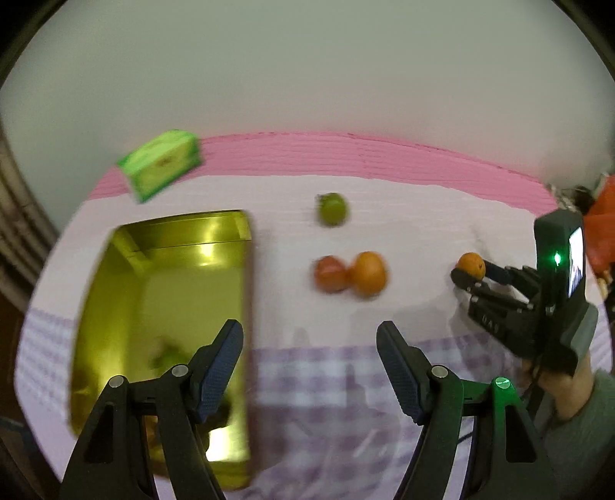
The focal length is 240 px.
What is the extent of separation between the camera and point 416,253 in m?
0.252

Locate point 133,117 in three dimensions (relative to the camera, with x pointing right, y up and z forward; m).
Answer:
(-0.383, 0.312, 0.337)

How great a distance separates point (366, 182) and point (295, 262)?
0.576 ft

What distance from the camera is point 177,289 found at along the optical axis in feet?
0.697

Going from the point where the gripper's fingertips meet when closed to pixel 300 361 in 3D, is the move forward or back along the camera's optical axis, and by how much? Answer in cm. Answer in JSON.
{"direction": "forward", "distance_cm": 4.9}

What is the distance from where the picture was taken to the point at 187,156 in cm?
32.1

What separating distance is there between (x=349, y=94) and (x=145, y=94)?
16.23 inches

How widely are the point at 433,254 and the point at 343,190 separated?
0.145m

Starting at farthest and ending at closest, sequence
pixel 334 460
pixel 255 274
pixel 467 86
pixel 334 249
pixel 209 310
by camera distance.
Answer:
pixel 467 86, pixel 334 249, pixel 255 274, pixel 209 310, pixel 334 460

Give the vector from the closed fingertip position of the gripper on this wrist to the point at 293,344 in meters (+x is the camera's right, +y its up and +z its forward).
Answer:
(-0.012, -0.036, 0.059)

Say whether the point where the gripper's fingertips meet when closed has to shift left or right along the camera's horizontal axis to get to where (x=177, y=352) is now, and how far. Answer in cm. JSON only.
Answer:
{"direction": "left", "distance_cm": 10.2}

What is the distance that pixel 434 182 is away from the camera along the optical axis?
34.1 centimetres

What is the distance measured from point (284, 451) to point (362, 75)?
20.45 inches

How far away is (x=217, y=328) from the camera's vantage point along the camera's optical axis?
0.635 feet

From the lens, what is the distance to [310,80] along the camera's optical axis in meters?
0.331

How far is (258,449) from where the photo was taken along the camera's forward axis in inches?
5.34

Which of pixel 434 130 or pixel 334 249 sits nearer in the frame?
pixel 334 249

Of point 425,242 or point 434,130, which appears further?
point 434,130

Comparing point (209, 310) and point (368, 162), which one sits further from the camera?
point (368, 162)

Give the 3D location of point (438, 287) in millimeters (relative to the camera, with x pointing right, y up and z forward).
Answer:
(139, -29, 226)

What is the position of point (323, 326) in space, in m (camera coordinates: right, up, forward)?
(0.013, -0.058, 0.200)

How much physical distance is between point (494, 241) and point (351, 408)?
0.988 ft

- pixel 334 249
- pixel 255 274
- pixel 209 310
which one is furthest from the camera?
pixel 334 249

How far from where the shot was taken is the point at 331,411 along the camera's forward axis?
0.510 feet

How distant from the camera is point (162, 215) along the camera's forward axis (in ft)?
0.911

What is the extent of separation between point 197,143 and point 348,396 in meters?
0.398

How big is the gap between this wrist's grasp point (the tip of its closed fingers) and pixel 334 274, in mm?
81
